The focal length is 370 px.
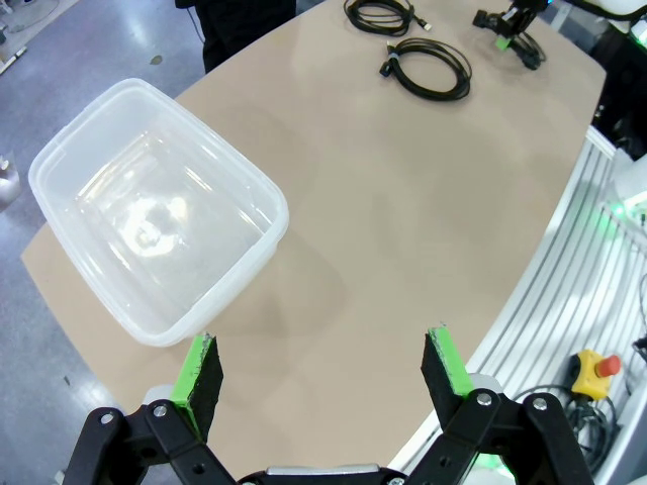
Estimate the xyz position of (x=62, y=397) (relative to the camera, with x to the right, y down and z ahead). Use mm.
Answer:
(-1092, 625, 1167)

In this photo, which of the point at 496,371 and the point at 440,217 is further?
the point at 496,371

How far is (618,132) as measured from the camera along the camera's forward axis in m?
1.536

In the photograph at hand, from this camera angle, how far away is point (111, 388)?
39.6cm

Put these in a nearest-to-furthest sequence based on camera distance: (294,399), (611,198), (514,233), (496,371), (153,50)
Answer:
(294,399), (514,233), (496,371), (611,198), (153,50)

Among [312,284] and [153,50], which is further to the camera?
[153,50]

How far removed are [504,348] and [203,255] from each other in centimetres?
52.6

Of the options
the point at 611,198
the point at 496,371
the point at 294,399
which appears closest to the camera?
the point at 294,399

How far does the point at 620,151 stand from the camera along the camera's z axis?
73.1cm

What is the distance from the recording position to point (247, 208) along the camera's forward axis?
1.555ft

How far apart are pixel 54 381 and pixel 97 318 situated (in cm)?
122.7

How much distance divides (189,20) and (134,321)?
7.532 ft

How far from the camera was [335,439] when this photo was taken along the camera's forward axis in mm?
392

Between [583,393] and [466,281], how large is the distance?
0.377 metres

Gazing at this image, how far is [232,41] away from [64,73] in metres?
1.740

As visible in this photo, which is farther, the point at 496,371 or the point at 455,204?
the point at 496,371

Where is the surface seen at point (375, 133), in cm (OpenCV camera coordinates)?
(8.1, -17.6, 53.7)

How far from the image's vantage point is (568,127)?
575 millimetres

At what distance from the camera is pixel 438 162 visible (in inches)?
20.68

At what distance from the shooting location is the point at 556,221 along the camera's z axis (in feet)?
2.207

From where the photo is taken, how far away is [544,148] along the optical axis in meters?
0.552

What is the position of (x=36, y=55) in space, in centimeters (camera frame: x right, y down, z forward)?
(-211.4, -143.6, 181.8)

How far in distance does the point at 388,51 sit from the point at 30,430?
1.896 meters
